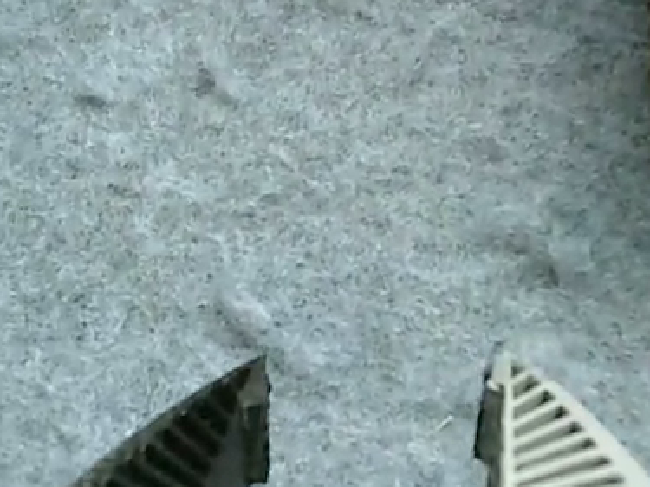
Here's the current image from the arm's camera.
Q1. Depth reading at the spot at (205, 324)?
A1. Maybe 16 cm.

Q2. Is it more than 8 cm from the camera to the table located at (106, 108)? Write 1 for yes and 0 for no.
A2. 1

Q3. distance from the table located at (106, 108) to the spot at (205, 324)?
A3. ~6 cm

